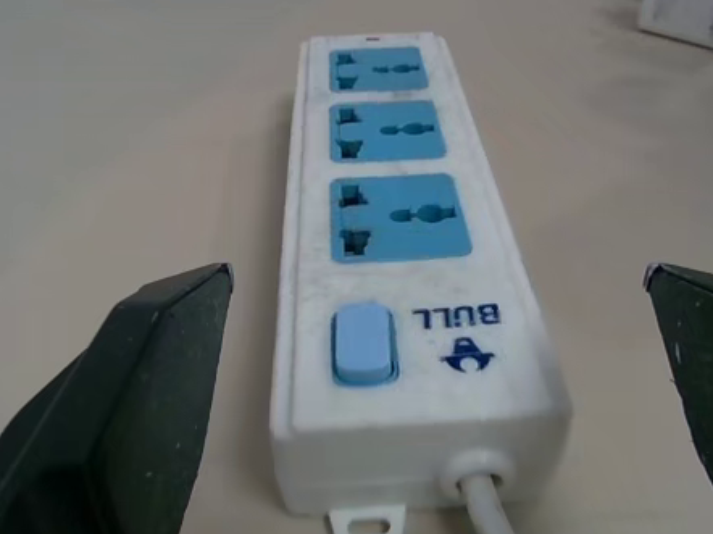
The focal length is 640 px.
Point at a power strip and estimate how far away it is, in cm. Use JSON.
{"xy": [418, 384], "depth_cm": 11.4}
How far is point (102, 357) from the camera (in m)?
0.07
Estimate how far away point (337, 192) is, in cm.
16.1
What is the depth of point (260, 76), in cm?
27.2
